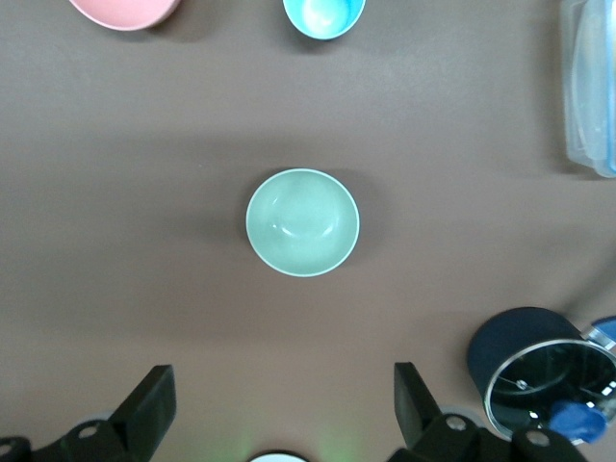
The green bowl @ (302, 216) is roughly 14 centimeters across.
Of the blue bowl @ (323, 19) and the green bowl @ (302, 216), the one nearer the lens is the blue bowl.
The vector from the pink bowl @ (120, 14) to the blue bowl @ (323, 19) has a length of 23 centimeters.
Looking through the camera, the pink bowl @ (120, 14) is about 41 centimeters away.
